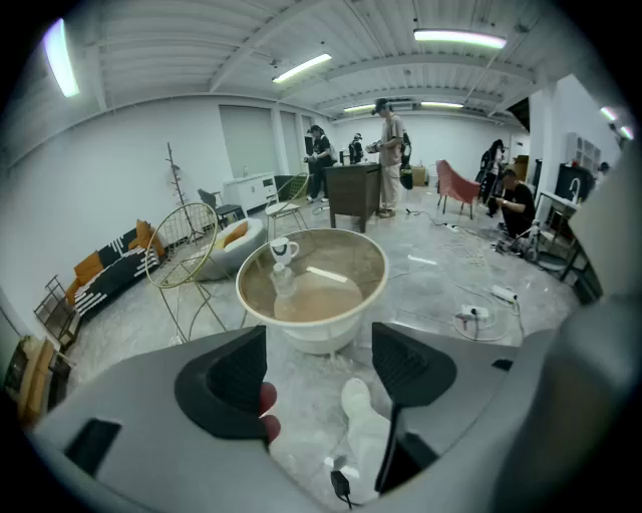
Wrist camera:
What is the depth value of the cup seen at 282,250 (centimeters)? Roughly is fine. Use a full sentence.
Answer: The cup seen at 282,250 lies at roughly 56cm from the camera.
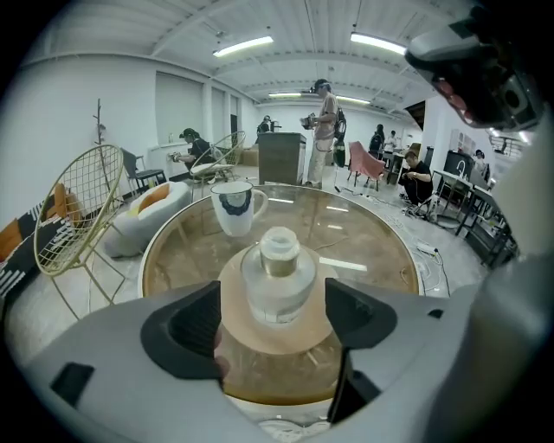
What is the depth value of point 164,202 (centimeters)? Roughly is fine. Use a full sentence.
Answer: Point 164,202 lies at roughly 73cm from the camera.
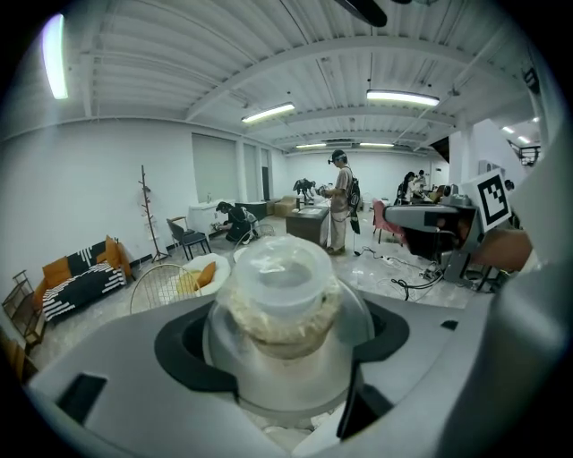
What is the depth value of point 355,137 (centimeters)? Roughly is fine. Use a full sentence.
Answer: Point 355,137 lies at roughly 386cm from the camera.
